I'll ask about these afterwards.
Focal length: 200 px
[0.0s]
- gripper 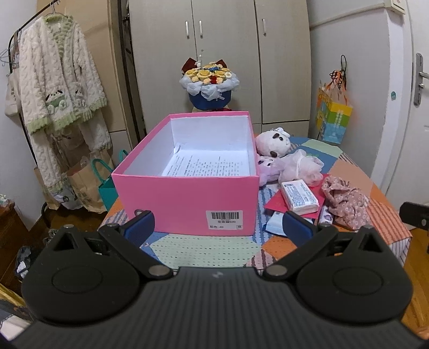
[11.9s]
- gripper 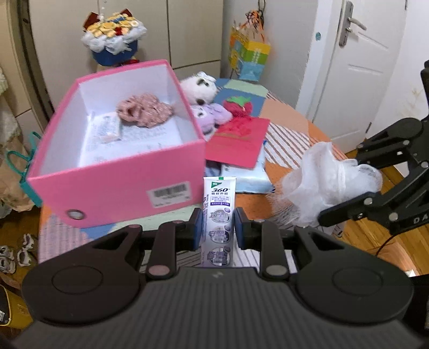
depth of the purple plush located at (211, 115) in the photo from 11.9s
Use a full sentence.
The purple plush located at (211, 115) in the photo from 11.9s sits 367 mm from the camera.
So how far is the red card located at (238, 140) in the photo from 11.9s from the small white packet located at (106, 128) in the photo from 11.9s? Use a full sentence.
The real-world distance between the red card located at (238, 140) in the photo from 11.9s and the small white packet located at (106, 128) in the photo from 11.9s is approximately 250 mm.
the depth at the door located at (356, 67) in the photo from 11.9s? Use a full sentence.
Along the camera's viewing axis, the door located at (356, 67) in the photo from 11.9s is 743 mm out.
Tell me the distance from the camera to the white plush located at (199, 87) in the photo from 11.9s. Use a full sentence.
Along the camera's viewing axis, the white plush located at (199, 87) in the photo from 11.9s is 386 mm out.
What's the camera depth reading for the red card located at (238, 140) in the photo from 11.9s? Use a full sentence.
The distance from the camera to the red card located at (238, 140) in the photo from 11.9s is 333 mm.
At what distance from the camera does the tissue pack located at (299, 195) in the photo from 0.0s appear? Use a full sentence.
The picture puts the tissue pack located at (299, 195) in the photo from 0.0s at a depth of 282 mm.
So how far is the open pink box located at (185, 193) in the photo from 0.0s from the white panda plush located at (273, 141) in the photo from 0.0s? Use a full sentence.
The white panda plush located at (273, 141) in the photo from 0.0s lies at a distance from the open pink box located at (185, 193) in the photo from 0.0s of about 266 mm.
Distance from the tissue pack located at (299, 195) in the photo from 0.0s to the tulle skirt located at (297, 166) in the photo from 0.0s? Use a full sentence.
A string stretched from the tulle skirt located at (297, 166) in the photo from 0.0s to the tissue pack located at (299, 195) in the photo from 0.0s would measure 77 mm.
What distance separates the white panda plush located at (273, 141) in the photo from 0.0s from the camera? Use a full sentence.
From the lens, the white panda plush located at (273, 141) in the photo from 0.0s is about 438 mm away.
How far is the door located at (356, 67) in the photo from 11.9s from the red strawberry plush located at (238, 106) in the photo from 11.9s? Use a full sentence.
The distance from the door located at (356, 67) in the photo from 11.9s to the red strawberry plush located at (238, 106) in the photo from 11.9s is 850 mm.
